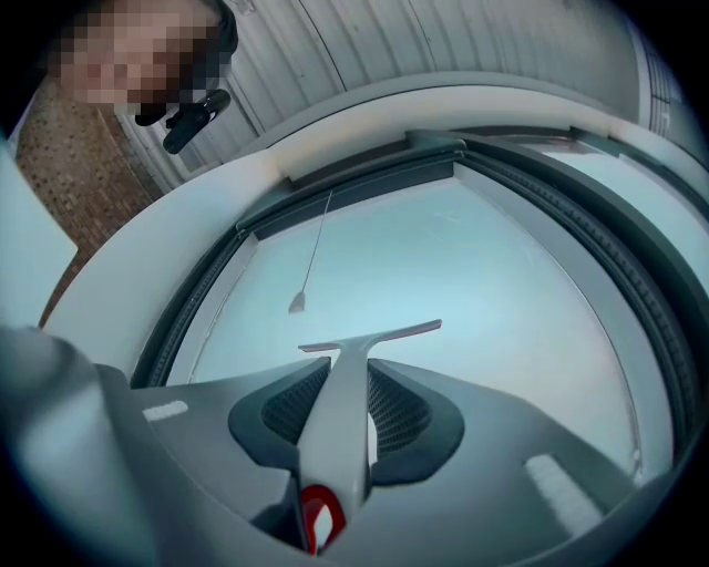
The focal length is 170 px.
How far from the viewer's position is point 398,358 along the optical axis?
0.188 metres

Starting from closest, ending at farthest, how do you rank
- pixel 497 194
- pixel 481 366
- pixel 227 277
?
pixel 481 366
pixel 497 194
pixel 227 277

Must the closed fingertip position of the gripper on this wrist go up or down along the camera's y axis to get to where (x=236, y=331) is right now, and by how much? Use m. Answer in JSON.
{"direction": "down", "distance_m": 0.064}

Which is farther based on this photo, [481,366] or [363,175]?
[363,175]

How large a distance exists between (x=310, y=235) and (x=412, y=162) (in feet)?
1.231

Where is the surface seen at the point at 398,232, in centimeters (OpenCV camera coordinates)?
(9.9, -10.6, 35.8)

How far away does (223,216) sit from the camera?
1.874 feet

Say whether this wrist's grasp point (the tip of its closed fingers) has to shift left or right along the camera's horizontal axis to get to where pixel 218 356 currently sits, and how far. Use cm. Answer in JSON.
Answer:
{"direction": "left", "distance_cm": 29.1}

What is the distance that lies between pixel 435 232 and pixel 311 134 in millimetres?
1162

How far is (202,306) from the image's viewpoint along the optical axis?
1.180ft

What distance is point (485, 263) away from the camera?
0.227 m

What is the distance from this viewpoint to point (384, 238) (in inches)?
14.14

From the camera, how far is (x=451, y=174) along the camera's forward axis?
445 millimetres

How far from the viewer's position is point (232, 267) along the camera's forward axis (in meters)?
0.487

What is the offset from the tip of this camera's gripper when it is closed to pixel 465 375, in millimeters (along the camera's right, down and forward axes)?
(127, 51, 40)

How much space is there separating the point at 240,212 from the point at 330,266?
2.120 ft

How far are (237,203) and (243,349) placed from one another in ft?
2.306

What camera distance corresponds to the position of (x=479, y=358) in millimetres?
152

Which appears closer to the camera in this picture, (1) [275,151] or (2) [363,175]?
(2) [363,175]

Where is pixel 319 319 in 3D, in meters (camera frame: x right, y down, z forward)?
(-0.057, 0.066, 0.271)

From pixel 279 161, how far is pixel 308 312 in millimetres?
1254

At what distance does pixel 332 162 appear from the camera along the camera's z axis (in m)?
1.046

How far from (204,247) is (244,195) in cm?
38.3

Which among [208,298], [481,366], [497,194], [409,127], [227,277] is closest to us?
[481,366]

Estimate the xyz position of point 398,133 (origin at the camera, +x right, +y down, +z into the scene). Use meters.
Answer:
(0.301, -0.991, 0.902)

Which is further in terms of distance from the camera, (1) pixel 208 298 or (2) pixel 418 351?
(1) pixel 208 298

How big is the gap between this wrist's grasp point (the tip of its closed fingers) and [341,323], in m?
0.145
